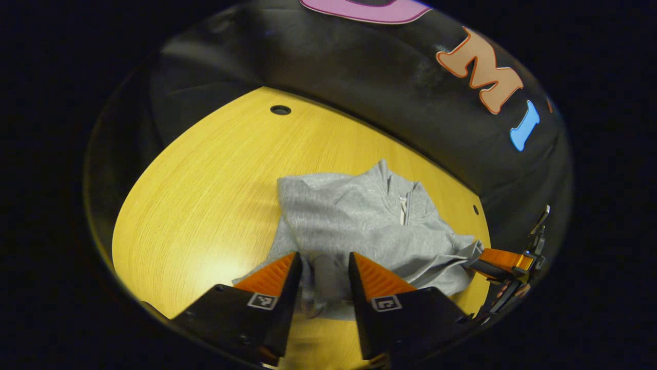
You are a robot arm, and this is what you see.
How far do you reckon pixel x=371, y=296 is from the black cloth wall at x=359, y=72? About 401 millimetres
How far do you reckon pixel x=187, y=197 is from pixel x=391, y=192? About 341 millimetres
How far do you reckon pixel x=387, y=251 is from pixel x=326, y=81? About 418 millimetres
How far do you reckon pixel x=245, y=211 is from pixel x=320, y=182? About 123 millimetres
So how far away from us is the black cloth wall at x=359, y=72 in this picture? About 265 millimetres
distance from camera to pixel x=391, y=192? About 287 millimetres
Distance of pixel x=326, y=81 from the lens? About 322 millimetres
